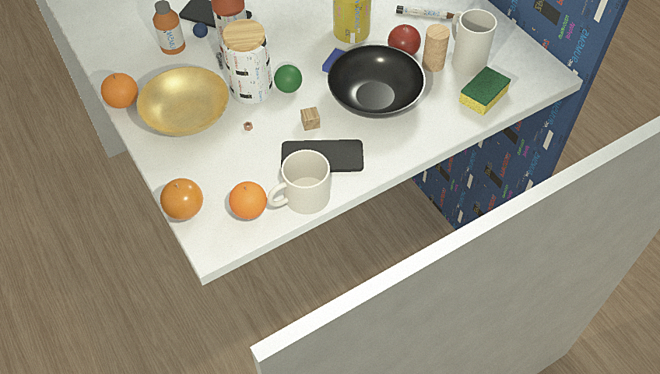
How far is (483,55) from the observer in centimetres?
130.0

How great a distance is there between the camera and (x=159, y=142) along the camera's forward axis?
49.03 inches

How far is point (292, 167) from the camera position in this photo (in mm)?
1146

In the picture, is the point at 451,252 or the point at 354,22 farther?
the point at 354,22

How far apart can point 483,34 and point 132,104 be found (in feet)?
2.319

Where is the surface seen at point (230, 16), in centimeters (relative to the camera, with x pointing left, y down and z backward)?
(19.9, -34.0, -129.9)

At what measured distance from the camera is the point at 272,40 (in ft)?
4.631

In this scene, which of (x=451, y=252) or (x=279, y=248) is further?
(x=279, y=248)

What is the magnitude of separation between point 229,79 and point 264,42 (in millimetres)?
112

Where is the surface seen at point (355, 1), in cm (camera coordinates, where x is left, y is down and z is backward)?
(-5.1, -37.4, -130.8)

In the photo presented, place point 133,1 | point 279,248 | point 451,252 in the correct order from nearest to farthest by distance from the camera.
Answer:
point 451,252
point 133,1
point 279,248

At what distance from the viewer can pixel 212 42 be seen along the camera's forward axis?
140.9cm

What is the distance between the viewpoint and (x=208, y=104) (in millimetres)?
1294

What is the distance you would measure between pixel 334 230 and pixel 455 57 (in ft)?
3.124

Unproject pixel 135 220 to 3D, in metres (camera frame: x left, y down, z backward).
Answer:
(0.656, 0.114, -2.184)

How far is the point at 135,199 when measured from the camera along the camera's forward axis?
88.05 inches

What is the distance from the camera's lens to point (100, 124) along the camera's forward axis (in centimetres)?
221.1

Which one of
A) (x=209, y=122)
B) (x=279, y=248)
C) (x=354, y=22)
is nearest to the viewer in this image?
(x=209, y=122)

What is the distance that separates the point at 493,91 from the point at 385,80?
21.6 centimetres

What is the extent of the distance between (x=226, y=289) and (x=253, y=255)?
0.957 m

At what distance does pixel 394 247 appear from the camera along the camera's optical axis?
6.929 ft

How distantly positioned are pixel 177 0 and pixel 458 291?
98.0cm
